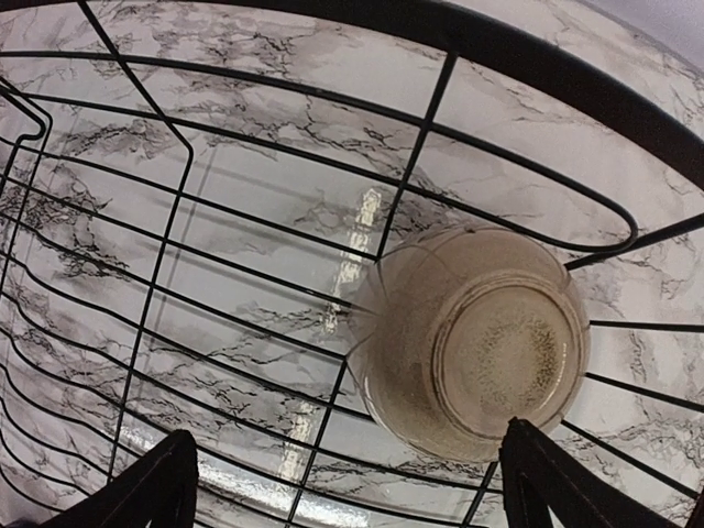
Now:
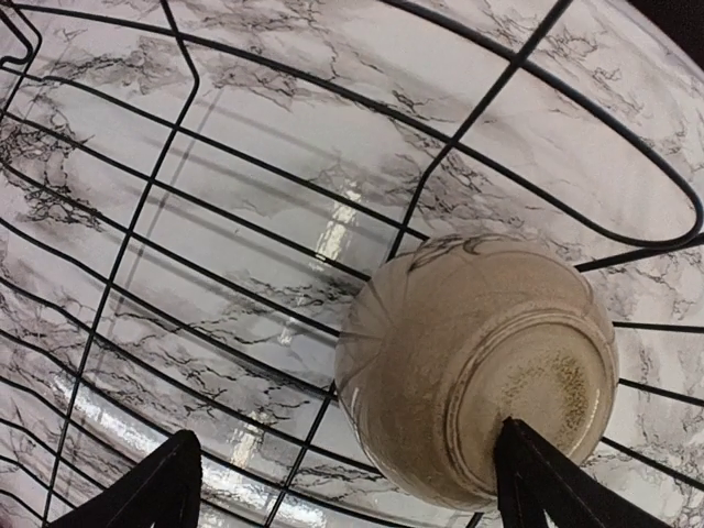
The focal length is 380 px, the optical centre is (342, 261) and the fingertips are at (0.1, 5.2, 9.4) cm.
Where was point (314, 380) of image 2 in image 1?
[321, 389]
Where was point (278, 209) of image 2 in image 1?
[276, 247]
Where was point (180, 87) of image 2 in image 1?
[180, 150]
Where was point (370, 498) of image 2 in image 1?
[382, 489]
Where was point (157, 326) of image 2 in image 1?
[186, 356]
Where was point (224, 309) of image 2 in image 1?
[241, 337]
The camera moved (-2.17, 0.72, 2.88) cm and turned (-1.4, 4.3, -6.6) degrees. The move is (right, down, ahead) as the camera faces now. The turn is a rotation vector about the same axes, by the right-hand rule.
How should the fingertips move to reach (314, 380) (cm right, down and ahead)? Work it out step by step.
In image 1: (321, 389)
Lens distortion: small
Corrected for the turn = (321, 389) rotated by (1.4, -4.3, 6.6) degrees = (278, 375)
Parallax in x = 278 - 314 = -36 px
Pixels from centre = 278 - 342 = -64 px
Depth = (focal length · move right - pixels from centre · move ahead) / parallax = (380 · (-2.17) - (-64) · 2.88) / (-36) = (-824.6 - (-184.32)) / (-36) = -640.28 / (-36) = 17.8 cm
Right of the camera ≈ -1.4 cm
Down from the camera ≈ 5.8 cm
Offset = (right, down, depth) - fingertips = (-1.4, 5.8, 17.8) - (0.1, 5.2, 9.4) = (-1.5, 0.6, 8.4) cm
Between the fingers? no
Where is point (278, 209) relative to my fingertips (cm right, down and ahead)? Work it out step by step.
In image 1: (276, 247)
Lens distortion: small
Corrected for the turn = (276, 247) rotated by (1.4, -4.3, 6.6) degrees = (249, 228)
Parallax in x = 249 - 278 = -29 px
Pixels from centre = 249 - 342 = -93 px
Depth = (focal length · move right - pixels from centre · move ahead) / parallax = (380 · (-2.17) - (-93) · 2.88) / (-29) = (-824.6 - (-267.84)) / (-29) = -556.76 / (-29) = 19.2 cm
Right of the camera = (x - centre x) · depth / focal length = (278 - 342) · 19.2 / 380 = -3.2 cm
Down from the camera = (y - centre y) · depth / focal length = (209 - 261) · 19.2 / 380 = -2.6 cm
Offset = (right, down, depth) - fingertips = (-3.2, -2.6, 19.2) - (0.1, 5.2, 9.4) = (-3.3, -7.8, 9.8) cm
Between the fingers? no
